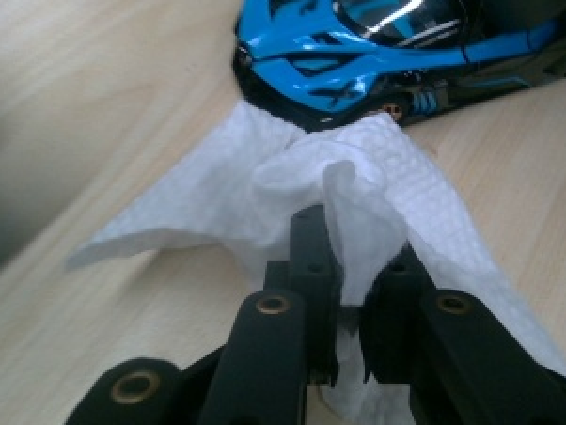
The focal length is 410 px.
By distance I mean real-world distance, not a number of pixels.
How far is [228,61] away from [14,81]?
2.70 inches

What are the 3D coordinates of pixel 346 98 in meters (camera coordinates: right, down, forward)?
(0.018, -0.032, 0.114)

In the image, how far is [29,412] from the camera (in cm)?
9.9

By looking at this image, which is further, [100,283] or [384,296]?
[100,283]

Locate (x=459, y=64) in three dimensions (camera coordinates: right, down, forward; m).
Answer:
(0.053, -0.044, 0.119)

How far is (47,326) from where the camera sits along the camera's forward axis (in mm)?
107

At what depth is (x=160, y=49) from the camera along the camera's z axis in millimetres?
143

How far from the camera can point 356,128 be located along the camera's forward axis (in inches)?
4.11

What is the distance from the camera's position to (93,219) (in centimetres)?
11.8

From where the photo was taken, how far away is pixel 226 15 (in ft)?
0.493

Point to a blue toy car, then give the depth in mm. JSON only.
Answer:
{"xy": [410, 38], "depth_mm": 119}

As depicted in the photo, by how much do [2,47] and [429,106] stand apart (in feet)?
0.464

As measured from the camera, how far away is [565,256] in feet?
0.401

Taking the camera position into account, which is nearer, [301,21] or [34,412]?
[34,412]

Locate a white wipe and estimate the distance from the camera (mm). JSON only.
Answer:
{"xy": [345, 188], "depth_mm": 81}

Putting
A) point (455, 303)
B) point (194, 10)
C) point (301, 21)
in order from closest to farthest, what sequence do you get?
point (455, 303)
point (301, 21)
point (194, 10)

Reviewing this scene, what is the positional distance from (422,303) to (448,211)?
1.65 inches

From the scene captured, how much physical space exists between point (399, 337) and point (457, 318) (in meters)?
0.013

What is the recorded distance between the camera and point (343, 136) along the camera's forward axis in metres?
0.099
